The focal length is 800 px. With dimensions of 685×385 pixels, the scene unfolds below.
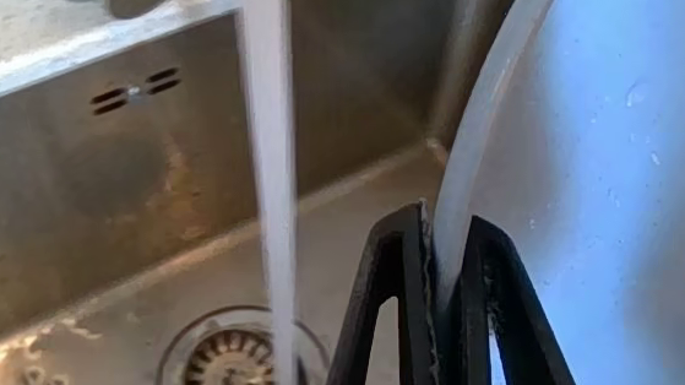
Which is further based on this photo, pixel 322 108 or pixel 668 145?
pixel 322 108

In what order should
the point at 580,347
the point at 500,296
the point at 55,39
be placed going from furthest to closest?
the point at 55,39
the point at 580,347
the point at 500,296

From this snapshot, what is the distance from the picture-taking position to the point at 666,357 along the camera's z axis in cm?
17.9

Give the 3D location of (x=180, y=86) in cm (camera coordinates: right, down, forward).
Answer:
(-9.2, -5.9, 45.6)

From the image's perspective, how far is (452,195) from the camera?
12.3 centimetres

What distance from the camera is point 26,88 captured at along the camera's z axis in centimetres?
40.6

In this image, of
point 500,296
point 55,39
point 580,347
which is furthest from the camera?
point 55,39

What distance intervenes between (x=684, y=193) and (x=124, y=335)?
17.46 inches

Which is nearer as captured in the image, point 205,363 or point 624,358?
point 624,358

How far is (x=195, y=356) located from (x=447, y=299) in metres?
0.450

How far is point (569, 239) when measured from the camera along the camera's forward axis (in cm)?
15.8

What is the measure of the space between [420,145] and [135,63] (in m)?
0.268

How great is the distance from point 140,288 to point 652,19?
0.463 meters

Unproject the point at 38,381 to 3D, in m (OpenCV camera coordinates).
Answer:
(-0.203, 0.127, 0.516)

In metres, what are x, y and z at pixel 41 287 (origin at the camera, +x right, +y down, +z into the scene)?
(-0.193, 0.062, 0.503)

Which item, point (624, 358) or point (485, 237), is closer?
point (485, 237)

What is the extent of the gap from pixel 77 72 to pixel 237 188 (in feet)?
0.515

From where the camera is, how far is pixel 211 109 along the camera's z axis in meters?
0.480

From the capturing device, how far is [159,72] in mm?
445

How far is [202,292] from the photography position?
0.566 m

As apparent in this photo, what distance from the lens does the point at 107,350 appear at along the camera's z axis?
1.751 feet

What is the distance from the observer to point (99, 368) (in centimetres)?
52.7

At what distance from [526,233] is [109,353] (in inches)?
17.33
